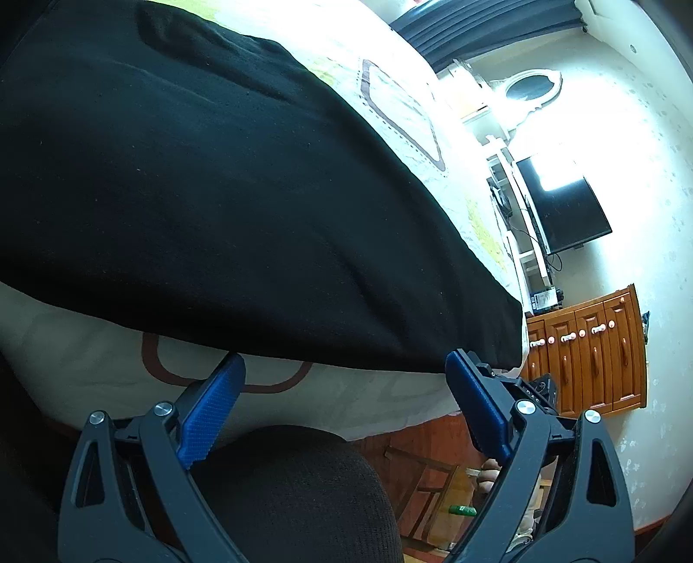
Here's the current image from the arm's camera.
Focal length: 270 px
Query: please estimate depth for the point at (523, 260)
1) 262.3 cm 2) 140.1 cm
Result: 2
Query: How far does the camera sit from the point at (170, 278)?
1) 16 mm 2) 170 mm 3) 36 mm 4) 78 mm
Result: 4
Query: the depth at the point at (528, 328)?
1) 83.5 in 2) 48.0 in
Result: 2
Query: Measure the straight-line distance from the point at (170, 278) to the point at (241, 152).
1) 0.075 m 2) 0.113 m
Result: 1
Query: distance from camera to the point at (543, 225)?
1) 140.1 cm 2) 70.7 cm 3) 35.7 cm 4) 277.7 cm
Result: 1
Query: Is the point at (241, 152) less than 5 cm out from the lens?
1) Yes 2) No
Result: 2
